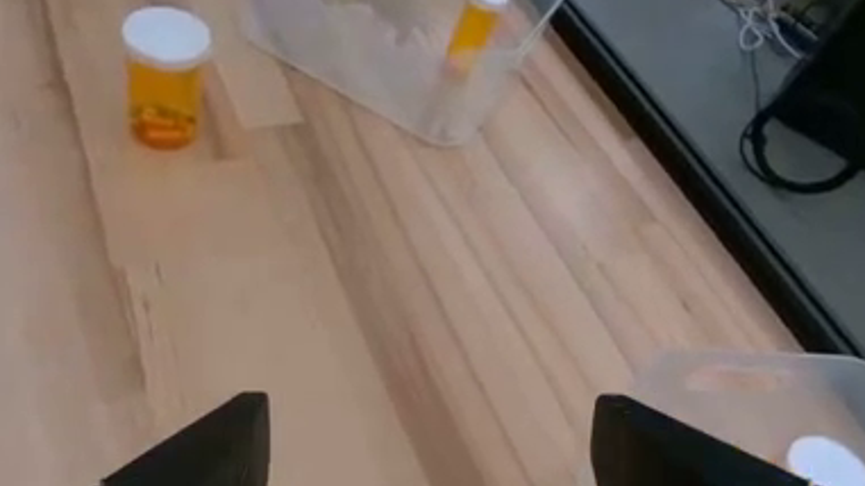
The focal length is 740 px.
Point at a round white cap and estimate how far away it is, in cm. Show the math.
Position in the image: (166, 37)
Edges: (123, 38), (210, 38)
Apparent span = 210 − 123 = 87 px
True span ≈ 4.4 cm
Distance = focal length × true span ÷ apparent span = 740 × 4.4 ÷ 87 = 37.4 cm
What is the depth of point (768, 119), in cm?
208.3
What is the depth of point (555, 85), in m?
0.563
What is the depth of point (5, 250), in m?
0.359
